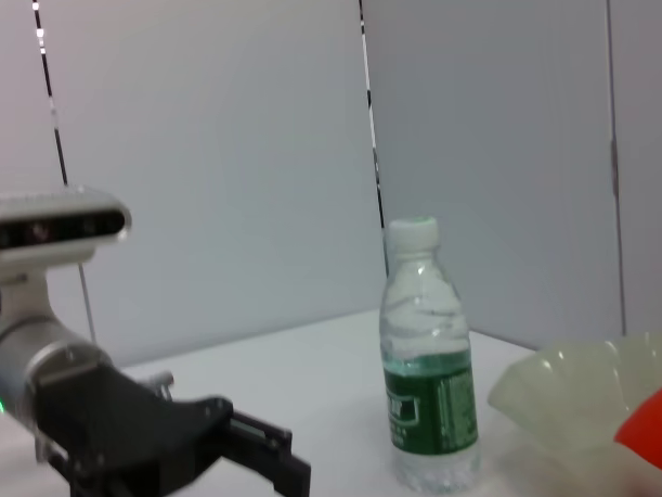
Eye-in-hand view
Point (196, 418) is at a depth of 12.9 inches.
From the bottle at pixel (427, 365) to the fruit plate at pixel (571, 397) it is 5.9 inches.
The fruit plate at pixel (571, 397) appears at a camera distance of 19.6 inches.
